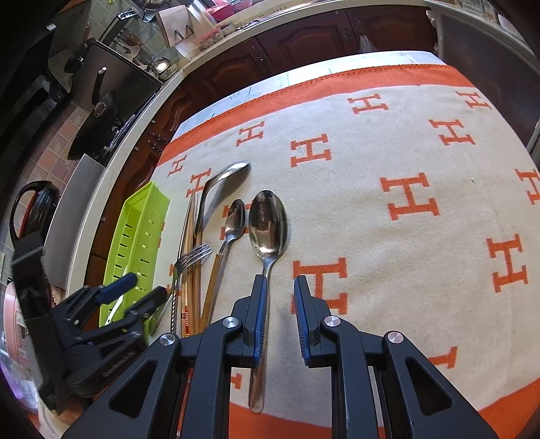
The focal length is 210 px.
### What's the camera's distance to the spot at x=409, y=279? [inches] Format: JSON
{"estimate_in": 5.1}

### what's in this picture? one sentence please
a robot gripper reaches over a kitchen table with a white and orange patterned tablecloth, where spoons, a fork and chopsticks lie next to a green basket.

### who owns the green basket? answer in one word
unknown

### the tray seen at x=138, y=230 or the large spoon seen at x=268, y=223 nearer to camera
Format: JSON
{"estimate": "large spoon"}

